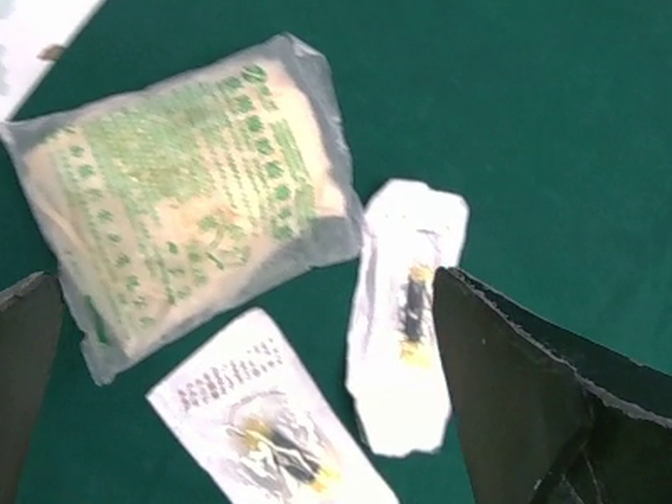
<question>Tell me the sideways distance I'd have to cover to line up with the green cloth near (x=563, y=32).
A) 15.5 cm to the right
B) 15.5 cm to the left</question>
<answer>A)</answer>
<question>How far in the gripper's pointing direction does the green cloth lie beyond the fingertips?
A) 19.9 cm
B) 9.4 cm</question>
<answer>A)</answer>
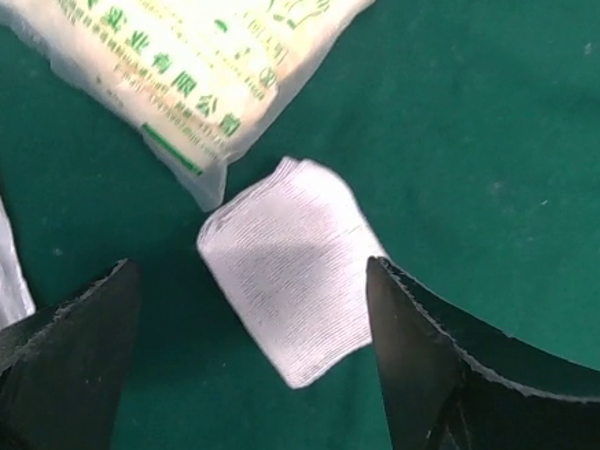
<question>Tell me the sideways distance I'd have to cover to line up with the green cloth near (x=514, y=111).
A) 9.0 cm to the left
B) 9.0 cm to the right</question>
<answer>B)</answer>
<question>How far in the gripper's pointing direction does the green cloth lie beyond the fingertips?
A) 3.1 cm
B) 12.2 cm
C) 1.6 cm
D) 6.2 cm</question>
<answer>D)</answer>
